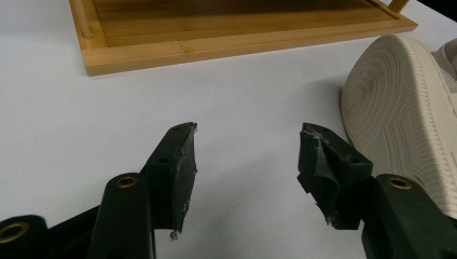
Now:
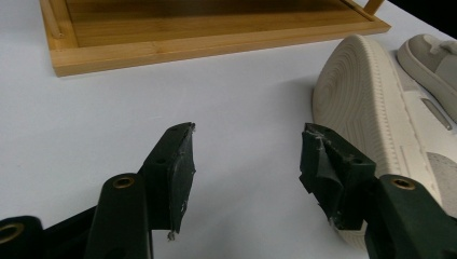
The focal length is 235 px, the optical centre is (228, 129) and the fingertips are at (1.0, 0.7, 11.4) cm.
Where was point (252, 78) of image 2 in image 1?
[278, 78]
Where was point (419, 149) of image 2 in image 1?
out of view
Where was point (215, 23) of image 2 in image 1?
[238, 22]
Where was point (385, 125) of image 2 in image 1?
[432, 130]
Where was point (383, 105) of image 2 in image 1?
[428, 108]
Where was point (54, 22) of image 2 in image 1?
[85, 22]
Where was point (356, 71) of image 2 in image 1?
[395, 72]
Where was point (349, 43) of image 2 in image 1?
[386, 43]
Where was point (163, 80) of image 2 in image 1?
[189, 79]
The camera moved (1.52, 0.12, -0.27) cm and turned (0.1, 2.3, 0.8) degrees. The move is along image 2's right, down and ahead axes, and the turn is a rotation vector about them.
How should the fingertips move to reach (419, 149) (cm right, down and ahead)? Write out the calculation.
Same point in image 1: out of view, so can't triangulate
Depth by eye ≈ 12.1 cm
Right of the camera = (x − centre x) × depth / focal length = (419 − 228) × 12.1 / 235 = 9.8 cm
Down from the camera = (y − centre y) × depth / focal length = (149 − 129) × 12.1 / 235 = 1.0 cm
From the fingertips = (right, down, depth) − fingertips = (9.8, 1.0, 12.1) − (1.0, 0.7, 11.4) = (8.8, 0.3, 0.7) cm
Is that point where the fingertips would close? no
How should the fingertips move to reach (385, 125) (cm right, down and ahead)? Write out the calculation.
Same point in image 1: (432, 130)
Lens distortion: small
With the camera's turn undone = (432, 130) rotated by (-0.1, -2.3, -0.8) degrees = (416, 128)
Disparity in x = 416 − 385 = 31 px
Pixels from centre = 416 − 228 = 188 px
Depth = (focal length × move right − pixels from centre × move ahead) / disparity = (235 × 1.52 − 188 × (-0.27)) / 31 = (357.2 − (-50.76)) / 31 = 407.96 / 31 = 13.2 cm
Right of the camera = (x − centre x) × depth / focal length = (385 − 228) × 13.2 / 235 = 8.8 cm
Down from the camera = (y − centre y) × depth / focal length = (125 − 129) × 13.2 / 235 = -0.2 cm
From the fingertips = (right, down, depth) − fingertips = (8.8, -0.2, 13.2) − (1.0, 0.7, 11.4) = (7.8, -0.9, 1.8) cm
Is that point where the fingertips would close? no
